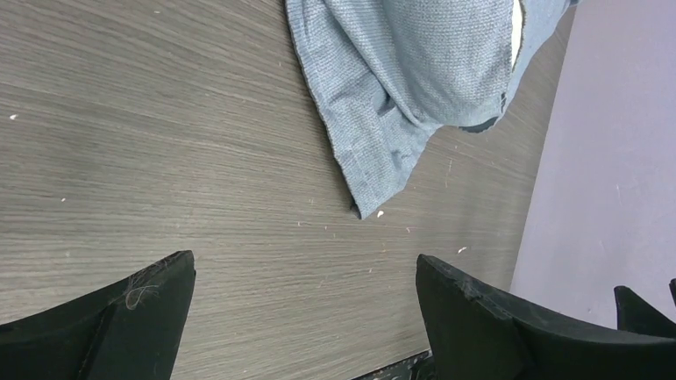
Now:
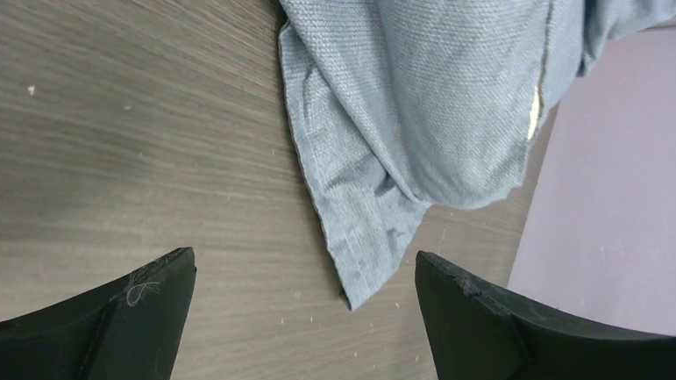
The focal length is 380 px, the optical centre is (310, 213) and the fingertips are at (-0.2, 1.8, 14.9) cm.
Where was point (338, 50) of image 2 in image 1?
out of view
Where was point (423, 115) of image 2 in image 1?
[412, 27]
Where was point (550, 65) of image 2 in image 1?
out of view
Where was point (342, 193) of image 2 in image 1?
[345, 107]
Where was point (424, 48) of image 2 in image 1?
out of view
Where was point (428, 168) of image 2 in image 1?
[422, 83]
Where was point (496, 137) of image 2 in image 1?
[481, 42]
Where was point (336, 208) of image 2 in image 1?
[340, 121]
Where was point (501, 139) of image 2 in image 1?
[485, 43]
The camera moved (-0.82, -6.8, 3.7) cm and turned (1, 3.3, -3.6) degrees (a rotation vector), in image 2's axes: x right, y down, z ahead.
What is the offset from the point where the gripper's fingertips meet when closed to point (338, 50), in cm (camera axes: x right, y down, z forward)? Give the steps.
Same point in image 1: out of view, so can't triangulate
Estimated depth ≈ 23.7 cm
Right of the camera = (x − centre x) × depth / focal length = (338 − 310) × 23.7 / 380 = 1.7 cm
Down from the camera = (y − centre y) × depth / focal length = (50 − 213) × 23.7 / 380 = -10.2 cm
From the fingertips = (right, down, depth) − fingertips = (1.7, -10.2, 23.7) − (-0.2, 1.8, 14.9) = (1.9, -12.0, 8.8) cm
Would closing now pinch that exact spot? no
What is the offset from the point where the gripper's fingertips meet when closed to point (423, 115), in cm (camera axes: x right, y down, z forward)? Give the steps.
Same point in image 1: (412, 27)
Lens distortion: small
Corrected for the turn = (412, 27) rotated by (-1, -3.3, 3.6) degrees = (399, 44)
Parallax in y = 44 − 115 = -71 px
Pixels from centre = 44 − 213 = -169 px
Depth = (focal length × move down − pixels from centre × move ahead) / parallax = (380 × (-6.8) − (-169) × 3.7) / (-71) = (-2584 − (-625.3)) / (-71) = -1958.7 / (-71) = 27.6 cm
Right of the camera = (x − centre x) × depth / focal length = (423 − 310) × 27.6 / 380 = 8.2 cm
Down from the camera = (y − centre y) × depth / focal length = (115 − 213) × 27.6 / 380 = -7.1 cm
From the fingertips = (right, down, depth) − fingertips = (8.2, -7.1, 27.6) − (-0.2, 1.8, 14.9) = (8.4, -8.9, 12.7) cm
Would closing now pinch that exact spot? no
